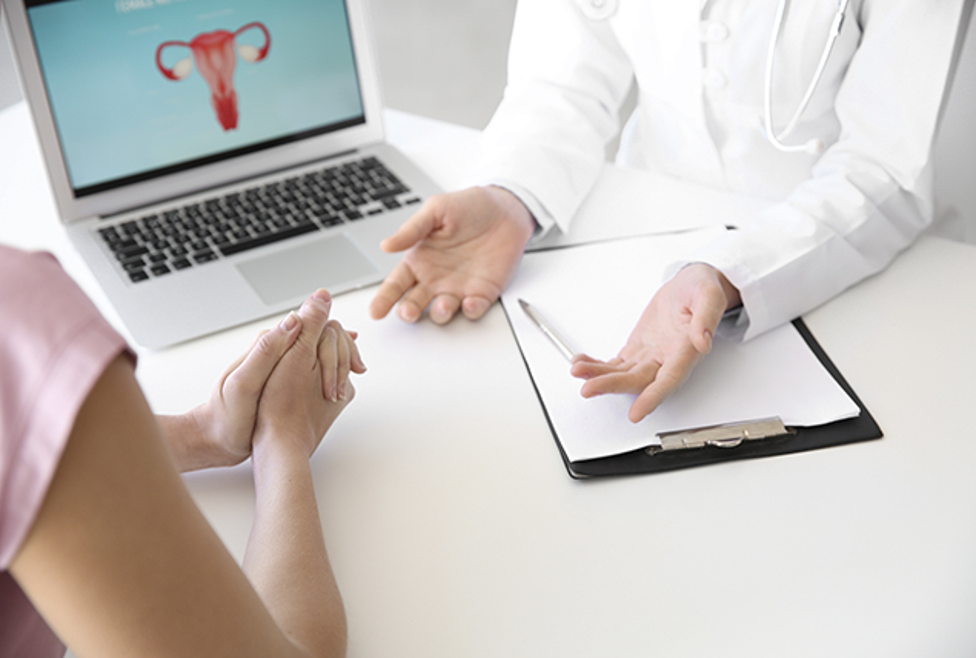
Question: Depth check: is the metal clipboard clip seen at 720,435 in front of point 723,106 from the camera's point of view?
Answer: Yes.

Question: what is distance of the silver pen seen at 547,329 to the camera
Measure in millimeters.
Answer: Approx. 1009 mm.

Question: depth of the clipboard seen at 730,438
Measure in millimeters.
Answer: Approx. 897 mm.

